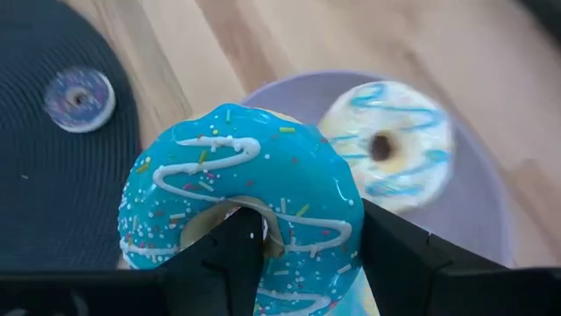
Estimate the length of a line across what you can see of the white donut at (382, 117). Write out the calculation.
Actual size ≈ 7.8 cm
Edge pixels: (360, 85), (431, 198)
Size in the image = √((431 − 360)² + (198 − 85)²) = 133 px
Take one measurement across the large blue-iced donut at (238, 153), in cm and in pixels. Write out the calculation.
Actual size ≈ 7.2 cm
Edge pixels: (135, 164), (357, 248)
Size in the image = √((357 − 135)² + (248 − 164)²) = 237 px
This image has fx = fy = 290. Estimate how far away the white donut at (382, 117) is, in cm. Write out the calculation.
Distance = focal length × actual size ÷ size in the image = 290 × 7.8 ÷ 133 = 17.0 cm
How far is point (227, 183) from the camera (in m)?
0.079
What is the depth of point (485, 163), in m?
0.169
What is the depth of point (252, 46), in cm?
23.1
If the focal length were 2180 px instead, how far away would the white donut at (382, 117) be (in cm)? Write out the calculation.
Distance = focal length × actual size ÷ size in the image = 2180 × 7.8 ÷ 133 = 127.8 cm
